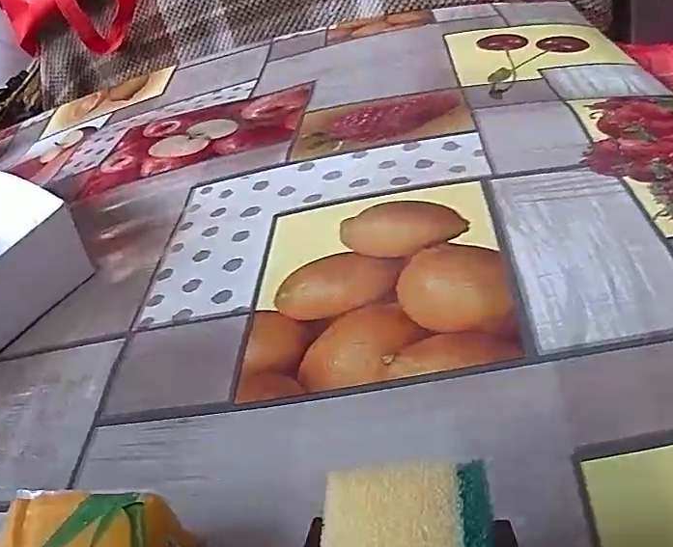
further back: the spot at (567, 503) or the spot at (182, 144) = The spot at (182, 144).
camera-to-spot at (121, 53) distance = 0.728 m.
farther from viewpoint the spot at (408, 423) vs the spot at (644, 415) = The spot at (408, 423).
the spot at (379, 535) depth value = 0.091 m.
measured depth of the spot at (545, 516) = 0.128 m.
